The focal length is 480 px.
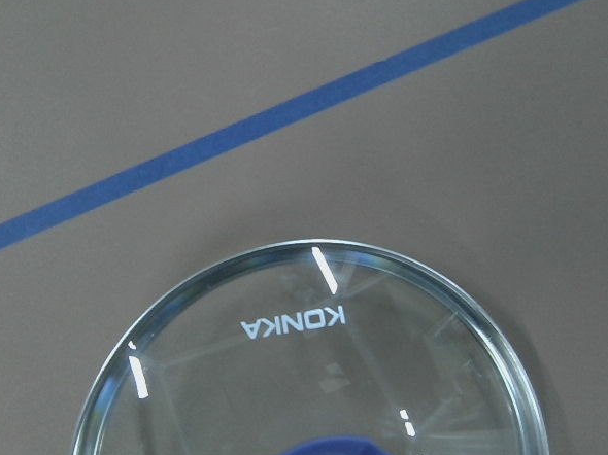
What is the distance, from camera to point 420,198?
20.8 cm

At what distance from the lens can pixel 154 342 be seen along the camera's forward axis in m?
0.200

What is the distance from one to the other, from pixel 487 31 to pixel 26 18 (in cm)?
20.7

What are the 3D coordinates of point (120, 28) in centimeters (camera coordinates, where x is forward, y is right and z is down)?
(21.4, -8.2, -8.9)

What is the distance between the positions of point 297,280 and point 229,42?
110mm

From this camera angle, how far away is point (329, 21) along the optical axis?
21.3cm

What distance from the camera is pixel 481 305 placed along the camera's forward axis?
0.205 metres

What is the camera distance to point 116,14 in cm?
21.4

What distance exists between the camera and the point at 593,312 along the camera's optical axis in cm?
20.4

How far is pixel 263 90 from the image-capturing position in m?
0.211

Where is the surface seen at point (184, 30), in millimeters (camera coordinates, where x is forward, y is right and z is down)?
(213, -53, -88)

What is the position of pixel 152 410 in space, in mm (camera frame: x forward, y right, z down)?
(200, -64, 77)

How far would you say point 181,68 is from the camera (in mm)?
212

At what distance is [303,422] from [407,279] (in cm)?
7.4

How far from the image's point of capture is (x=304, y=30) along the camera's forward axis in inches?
8.39

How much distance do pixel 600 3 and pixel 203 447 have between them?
260mm

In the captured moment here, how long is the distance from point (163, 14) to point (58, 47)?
1.94 inches

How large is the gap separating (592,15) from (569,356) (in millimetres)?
151
